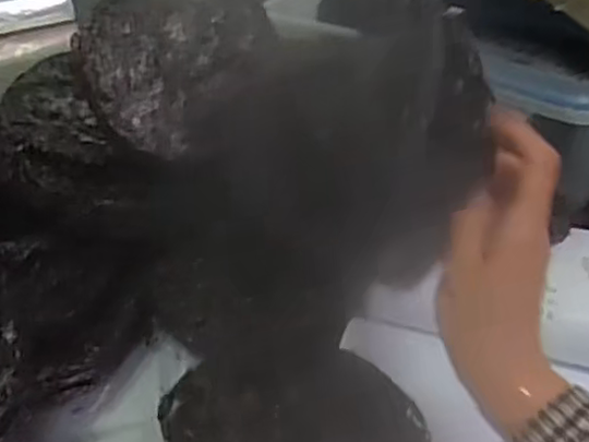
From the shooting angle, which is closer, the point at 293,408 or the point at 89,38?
the point at 293,408

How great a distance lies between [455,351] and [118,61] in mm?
522

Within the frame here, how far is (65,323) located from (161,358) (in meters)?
0.093

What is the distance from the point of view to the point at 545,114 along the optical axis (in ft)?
2.468

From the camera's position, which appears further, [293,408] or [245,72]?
[245,72]

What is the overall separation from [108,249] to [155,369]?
14.2cm

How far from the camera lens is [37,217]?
74.4 cm

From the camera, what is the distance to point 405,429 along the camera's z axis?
1.879 feet

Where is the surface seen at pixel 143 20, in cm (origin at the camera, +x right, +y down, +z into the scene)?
(-15.3, -20.4, 79.0)

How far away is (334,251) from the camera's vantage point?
71.2cm

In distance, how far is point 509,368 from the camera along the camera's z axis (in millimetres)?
363

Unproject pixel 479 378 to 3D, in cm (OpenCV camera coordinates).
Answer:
(9.7, 8.2, 37.1)

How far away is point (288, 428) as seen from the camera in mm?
566

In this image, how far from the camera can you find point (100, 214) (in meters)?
0.755

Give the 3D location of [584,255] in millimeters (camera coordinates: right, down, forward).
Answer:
(278, 33, 682)

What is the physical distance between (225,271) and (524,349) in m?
0.416

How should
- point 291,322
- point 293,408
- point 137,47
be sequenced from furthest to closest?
point 137,47
point 291,322
point 293,408

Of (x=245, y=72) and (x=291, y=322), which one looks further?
(x=245, y=72)

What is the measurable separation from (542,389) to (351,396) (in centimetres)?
26.4

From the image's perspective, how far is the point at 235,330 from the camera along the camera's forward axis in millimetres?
695

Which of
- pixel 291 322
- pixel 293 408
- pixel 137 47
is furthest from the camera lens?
pixel 137 47

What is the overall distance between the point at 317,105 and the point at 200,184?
0.473 ft

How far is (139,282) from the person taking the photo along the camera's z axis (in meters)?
0.733
